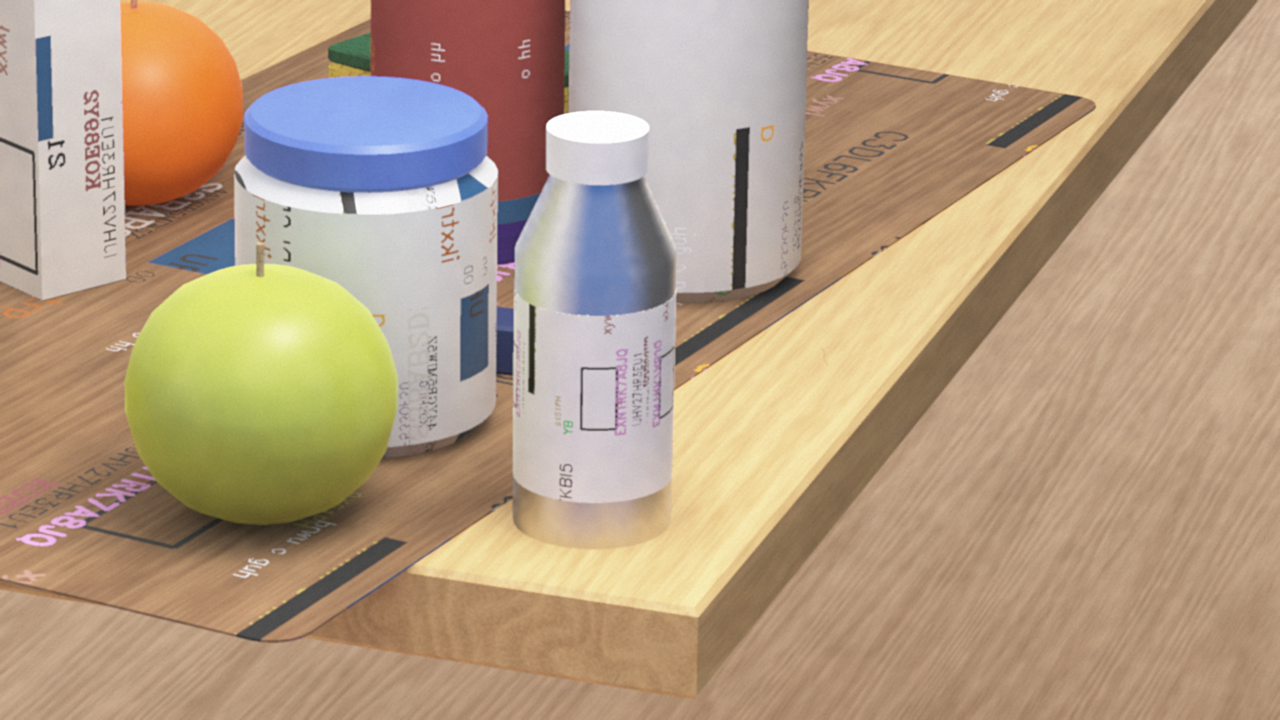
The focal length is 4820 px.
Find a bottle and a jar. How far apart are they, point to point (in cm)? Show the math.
Bottle: at (594, 343), depth ≈ 141.4 cm
Jar: at (386, 229), depth ≈ 146.8 cm
Offset across the image ≈ 7.3 cm
Depth offset = 146.8 − 141.4 = 5.4 cm
Straight-line distance = √(offset across the image² + depth offset²) = √(7.3² + 5.4²) = 9.1 cm
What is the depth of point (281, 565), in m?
1.419
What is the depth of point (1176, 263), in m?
3.892
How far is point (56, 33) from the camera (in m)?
1.601
